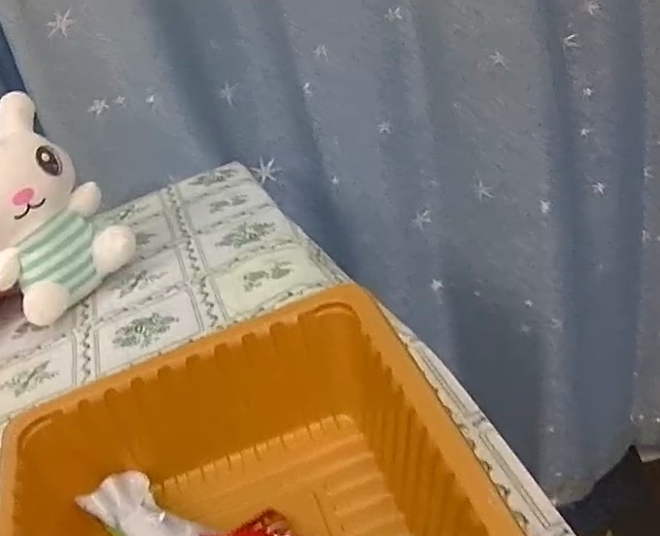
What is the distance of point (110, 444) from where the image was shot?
0.380 metres

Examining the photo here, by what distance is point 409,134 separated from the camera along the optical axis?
0.856 m

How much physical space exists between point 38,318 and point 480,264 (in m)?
0.564

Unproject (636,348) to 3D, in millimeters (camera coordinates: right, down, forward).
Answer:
(479, 106, 1070)

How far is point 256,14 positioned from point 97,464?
56.0 centimetres

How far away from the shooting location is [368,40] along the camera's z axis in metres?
0.795

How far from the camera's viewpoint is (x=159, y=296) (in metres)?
0.572

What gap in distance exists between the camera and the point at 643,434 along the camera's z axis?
1173 mm

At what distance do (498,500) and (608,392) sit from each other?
0.927m

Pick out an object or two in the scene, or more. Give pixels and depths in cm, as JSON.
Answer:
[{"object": "silver packet", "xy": [148, 534], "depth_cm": 32.8}]

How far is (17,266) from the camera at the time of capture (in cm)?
56.4

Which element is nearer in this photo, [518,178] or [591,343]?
[518,178]

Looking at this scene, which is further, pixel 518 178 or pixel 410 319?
pixel 410 319

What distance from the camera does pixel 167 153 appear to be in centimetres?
77.9

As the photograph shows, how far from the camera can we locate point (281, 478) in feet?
1.229

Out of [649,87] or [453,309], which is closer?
[649,87]

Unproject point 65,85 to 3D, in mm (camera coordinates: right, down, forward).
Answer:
(-270, -202, 720)

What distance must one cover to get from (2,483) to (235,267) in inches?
11.07
